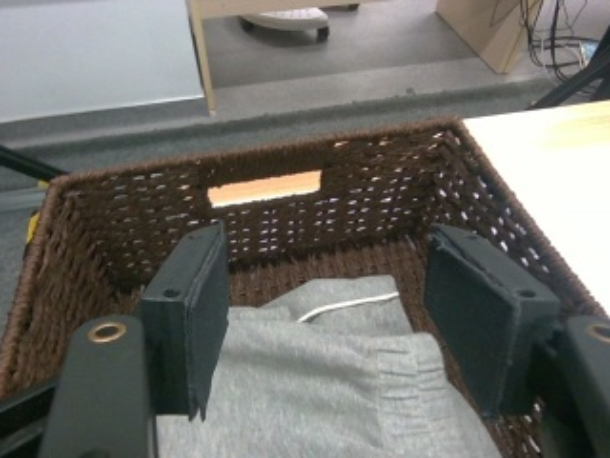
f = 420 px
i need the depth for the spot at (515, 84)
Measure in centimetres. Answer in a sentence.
Relative to the camera, the spot at (515, 84) sits at a depth of 163.2 cm.
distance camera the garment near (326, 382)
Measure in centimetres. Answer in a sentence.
The garment near (326, 382) is at a depth of 23.8 cm.
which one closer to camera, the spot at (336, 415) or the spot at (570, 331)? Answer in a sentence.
Between the spot at (336, 415) and the spot at (570, 331), the one that comes first in depth is the spot at (570, 331).
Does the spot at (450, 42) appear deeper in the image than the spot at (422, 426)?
yes
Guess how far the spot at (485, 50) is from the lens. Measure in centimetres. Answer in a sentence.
The spot at (485, 50) sits 170.3 cm from the camera.
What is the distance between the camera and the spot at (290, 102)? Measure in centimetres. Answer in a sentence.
The range from the camera to the spot at (290, 102) is 154.2 cm.
